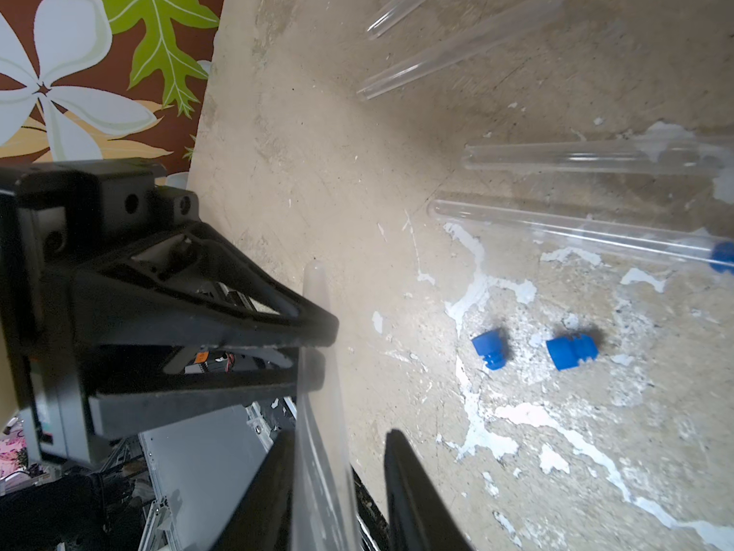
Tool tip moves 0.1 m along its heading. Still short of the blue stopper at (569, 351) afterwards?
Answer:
no
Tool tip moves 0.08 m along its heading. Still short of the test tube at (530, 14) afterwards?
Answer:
yes
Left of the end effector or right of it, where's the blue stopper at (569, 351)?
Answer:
right
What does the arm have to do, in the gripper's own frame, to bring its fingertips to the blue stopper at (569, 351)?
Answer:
0.122 m right, 0.027 m down, 0.073 m forward
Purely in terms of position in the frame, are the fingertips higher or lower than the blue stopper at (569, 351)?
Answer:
lower
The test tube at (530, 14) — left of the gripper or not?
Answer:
no
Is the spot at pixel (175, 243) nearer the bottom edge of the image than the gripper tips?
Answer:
no
